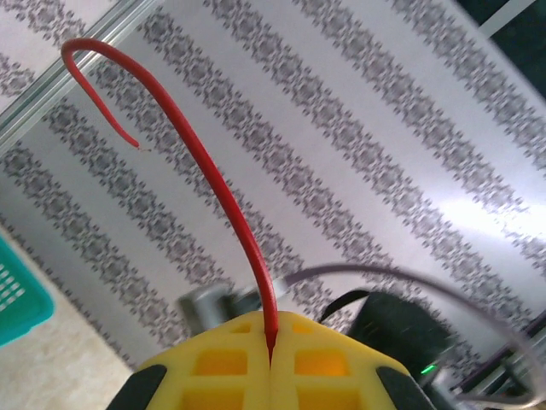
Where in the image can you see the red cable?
(213,184)

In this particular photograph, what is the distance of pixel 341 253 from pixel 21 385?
0.549m

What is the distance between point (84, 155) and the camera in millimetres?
686

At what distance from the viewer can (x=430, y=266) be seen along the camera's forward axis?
672mm

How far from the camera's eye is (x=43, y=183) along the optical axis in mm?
690

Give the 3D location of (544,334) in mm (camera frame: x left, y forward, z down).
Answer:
(-544, 651, 248)

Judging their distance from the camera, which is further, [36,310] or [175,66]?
[175,66]

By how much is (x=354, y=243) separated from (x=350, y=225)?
0.035 metres

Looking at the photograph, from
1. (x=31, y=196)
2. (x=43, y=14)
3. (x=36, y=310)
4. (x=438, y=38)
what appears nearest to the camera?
(x=36, y=310)

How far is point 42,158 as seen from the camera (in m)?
0.688

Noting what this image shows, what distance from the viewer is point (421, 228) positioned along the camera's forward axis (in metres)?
0.670

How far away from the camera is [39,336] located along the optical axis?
0.515 m

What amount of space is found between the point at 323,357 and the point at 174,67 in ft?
2.327

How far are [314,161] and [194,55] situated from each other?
0.323 m

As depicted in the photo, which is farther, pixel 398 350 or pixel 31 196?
pixel 31 196

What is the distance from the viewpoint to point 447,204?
66.6 centimetres

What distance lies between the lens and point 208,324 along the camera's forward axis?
20.6 cm

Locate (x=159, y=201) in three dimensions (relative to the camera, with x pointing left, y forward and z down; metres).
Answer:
(0.219, 0.684, -0.014)
